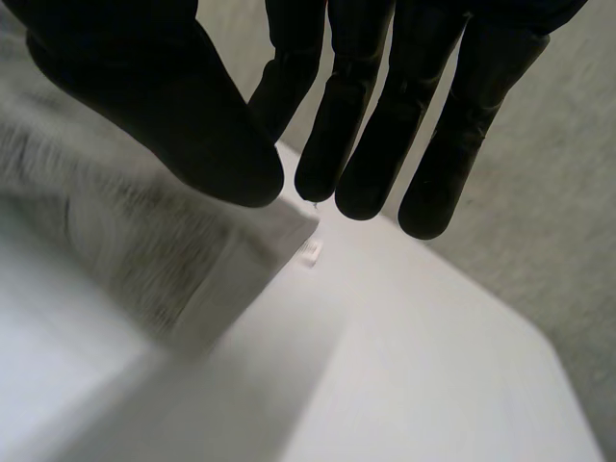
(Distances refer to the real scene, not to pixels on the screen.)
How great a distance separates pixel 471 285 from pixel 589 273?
0.18 meters

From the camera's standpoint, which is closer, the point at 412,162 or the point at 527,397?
the point at 527,397

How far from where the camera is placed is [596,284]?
1.945 ft

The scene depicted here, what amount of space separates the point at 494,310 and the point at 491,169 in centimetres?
22.1

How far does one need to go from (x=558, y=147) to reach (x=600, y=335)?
12.39 inches

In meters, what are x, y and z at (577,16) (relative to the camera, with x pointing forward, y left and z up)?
(0.515, -0.373, 0.289)

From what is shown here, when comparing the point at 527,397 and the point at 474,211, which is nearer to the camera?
the point at 527,397

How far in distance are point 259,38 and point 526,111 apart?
45.8 centimetres

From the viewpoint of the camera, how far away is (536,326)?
0.64m

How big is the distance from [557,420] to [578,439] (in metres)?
0.03

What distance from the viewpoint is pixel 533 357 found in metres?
0.52

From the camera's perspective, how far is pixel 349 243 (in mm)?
524

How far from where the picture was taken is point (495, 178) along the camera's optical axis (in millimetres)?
603

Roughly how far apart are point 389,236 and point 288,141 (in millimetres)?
256

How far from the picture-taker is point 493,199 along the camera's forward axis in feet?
2.01

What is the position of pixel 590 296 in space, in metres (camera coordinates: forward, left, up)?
(0.600, -0.457, -0.111)

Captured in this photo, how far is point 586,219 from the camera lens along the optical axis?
0.57 metres

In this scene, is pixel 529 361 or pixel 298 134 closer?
pixel 529 361

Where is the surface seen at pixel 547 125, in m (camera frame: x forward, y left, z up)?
(0.558, -0.361, 0.152)

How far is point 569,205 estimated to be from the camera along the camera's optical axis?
0.58 m

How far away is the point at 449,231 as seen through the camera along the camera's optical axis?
650 millimetres
